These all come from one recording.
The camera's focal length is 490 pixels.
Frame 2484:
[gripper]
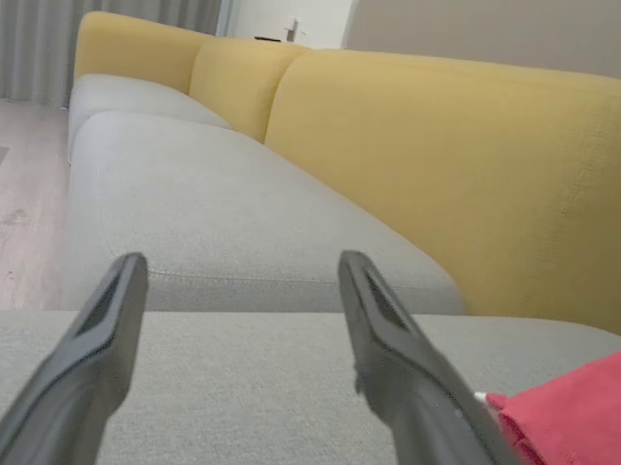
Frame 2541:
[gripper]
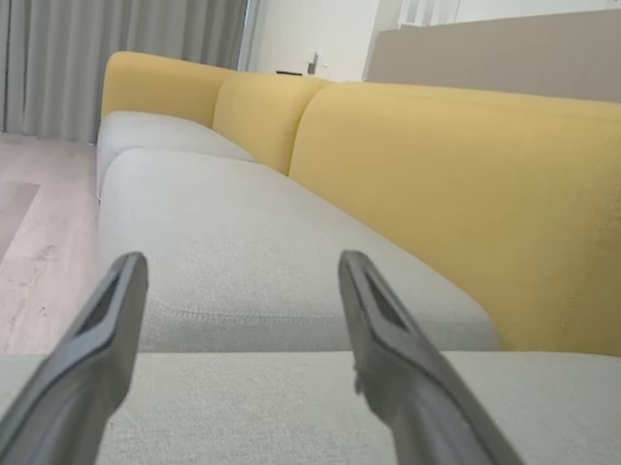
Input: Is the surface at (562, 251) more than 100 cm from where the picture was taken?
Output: no
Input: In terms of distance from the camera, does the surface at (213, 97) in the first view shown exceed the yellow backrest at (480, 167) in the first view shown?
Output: yes
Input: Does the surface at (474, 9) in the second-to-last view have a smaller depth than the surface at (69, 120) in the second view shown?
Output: yes
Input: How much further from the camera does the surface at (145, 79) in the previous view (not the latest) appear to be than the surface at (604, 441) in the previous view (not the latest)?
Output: around 227 cm
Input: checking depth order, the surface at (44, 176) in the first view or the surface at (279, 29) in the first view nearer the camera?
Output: the surface at (44, 176) in the first view
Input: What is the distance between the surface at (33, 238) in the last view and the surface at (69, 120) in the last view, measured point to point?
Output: around 204 cm
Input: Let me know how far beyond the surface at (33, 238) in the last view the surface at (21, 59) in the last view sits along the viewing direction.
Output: around 149 cm
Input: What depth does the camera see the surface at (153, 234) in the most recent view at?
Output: around 74 cm
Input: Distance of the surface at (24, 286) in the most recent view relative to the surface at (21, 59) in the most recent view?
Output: around 251 cm
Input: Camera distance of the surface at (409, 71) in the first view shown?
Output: around 107 cm
